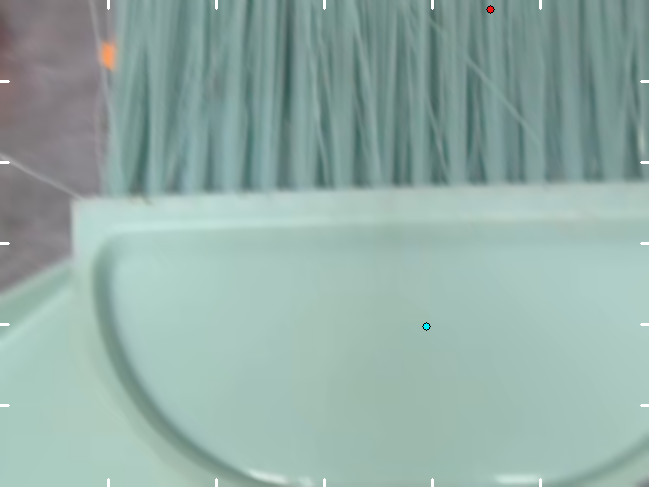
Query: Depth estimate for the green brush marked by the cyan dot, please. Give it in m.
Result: 0.097 m.
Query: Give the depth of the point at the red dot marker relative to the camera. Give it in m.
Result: 0.119 m.
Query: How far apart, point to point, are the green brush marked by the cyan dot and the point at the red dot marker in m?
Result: 0.062 m.
